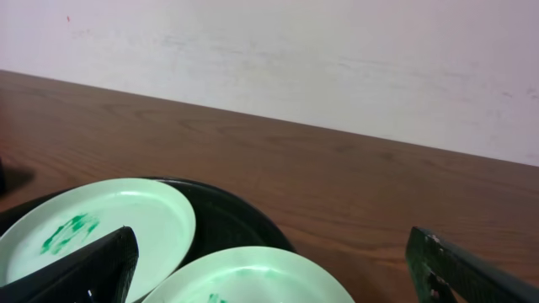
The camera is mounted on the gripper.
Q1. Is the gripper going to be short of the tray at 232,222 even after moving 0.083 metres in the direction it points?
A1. Yes.

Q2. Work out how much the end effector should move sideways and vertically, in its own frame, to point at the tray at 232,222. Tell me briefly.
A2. Go 0.04 metres to the left and 0.15 metres down.

